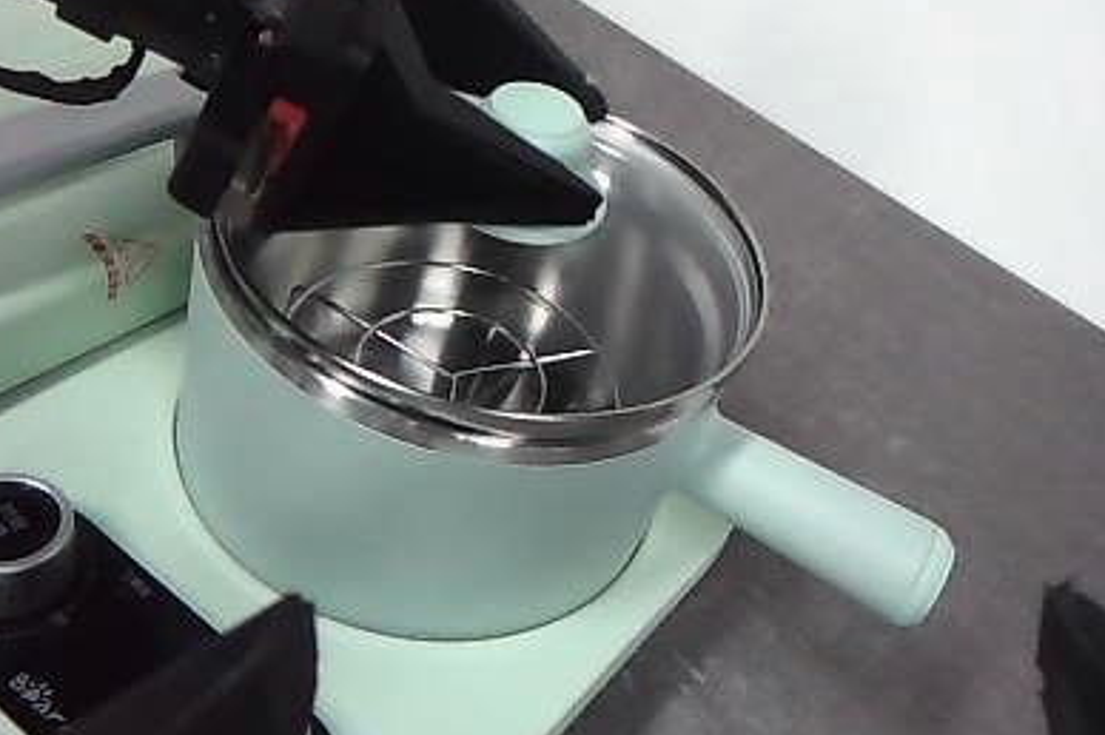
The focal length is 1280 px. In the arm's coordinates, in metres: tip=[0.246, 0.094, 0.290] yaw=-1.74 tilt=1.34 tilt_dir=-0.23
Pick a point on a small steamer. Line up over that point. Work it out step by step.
Small steamer: pixel (411, 502)
Going straight down, the gripper lands: below the picture
Offset right in the picture: about -0.028 m
Offset up in the picture: about 0.159 m
Picture right, in the arm's axes = (cos(yaw), sin(yaw)) = (cos(-1.74), sin(-1.74)) = (-0.168, -0.986)
Picture up, in the arm's axes = (-sin(yaw), cos(yaw)) = (0.986, -0.168)
Move = offset right * picture right + offset up * picture up = -0.028 * (-0.168, -0.986) + 0.159 * (0.986, -0.168) = (0.161, 0.001) m
Target = tip + move = (0.246, 0.094) + (0.161, 0.001) = (0.407, 0.095) m
Length of the move = sqrt(0.161^2 + 0.001^2) = 0.161 m
Lined up before the move (within 0.02 m)? 0.161 >= 0.02, so no
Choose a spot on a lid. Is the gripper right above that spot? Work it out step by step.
Lid: pixel (713, 257)
Going straight down, the gripper lands: below the picture
Offset right in the picture: about 0.042 m
Offset up in the picture: about 0.254 m
Picture right, in the arm's axes = (cos(yaw), sin(yaw)) = (cos(-1.74), sin(-1.74)) = (-0.168, -0.986)
Picture up, in the arm's axes = (-sin(yaw), cos(yaw)) = (0.986, -0.168)
Move = offset right * picture right + offset up * picture up = 0.042 * (-0.168, -0.986) + 0.254 * (0.986, -0.168) = (0.243, -0.084) m
Target = tip + move = (0.246, 0.094) + (0.243, -0.084) = (0.489, 0.010) m
Length of the move = sqrt(0.243^2 + (-0.084)^2) = 0.257 m
Lined up (within 0.02 m)? 0.257 >= 0.02, so no
